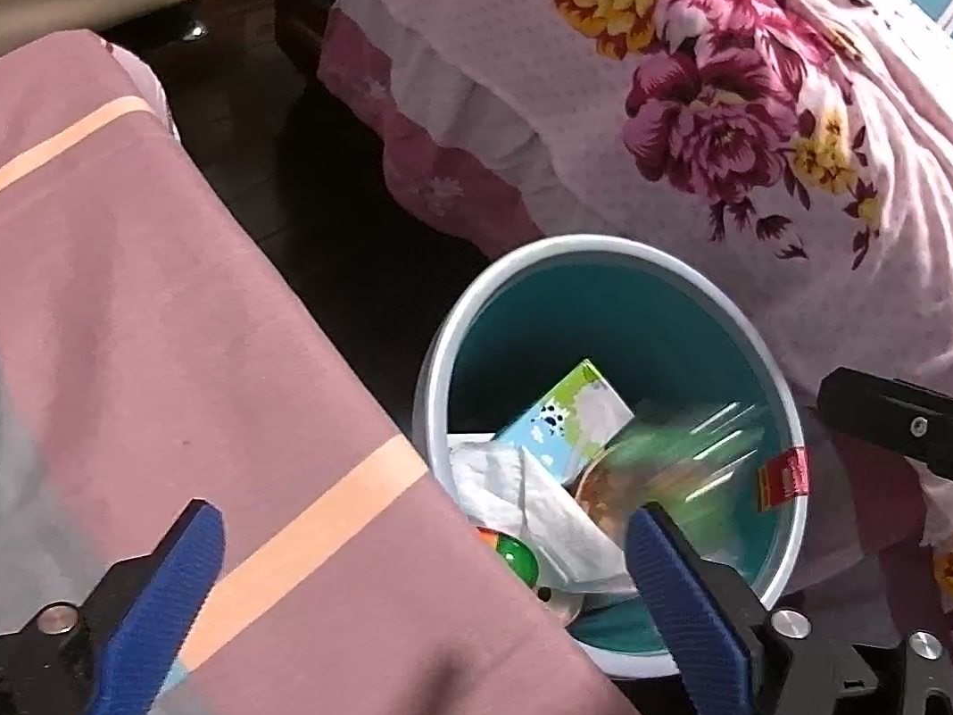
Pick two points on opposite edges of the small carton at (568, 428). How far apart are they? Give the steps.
Real size ≈ 5.1 cm
Edges: (541, 397), (594, 458)
Size in pixels = √((594 - 541)² + (458 - 397)²) = 81 px
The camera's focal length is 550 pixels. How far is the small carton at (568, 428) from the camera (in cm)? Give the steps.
Distance = focal length · real size / size in pixels = 550 · 5.1 / 81 = 34.6 cm
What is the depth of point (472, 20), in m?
0.39
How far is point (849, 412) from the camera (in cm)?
13.1
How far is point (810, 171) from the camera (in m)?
0.26
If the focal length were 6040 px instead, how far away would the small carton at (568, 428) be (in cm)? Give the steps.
Distance = focal length · real size / size in pixels = 6040 · 5.1 / 81 = 380.3 cm
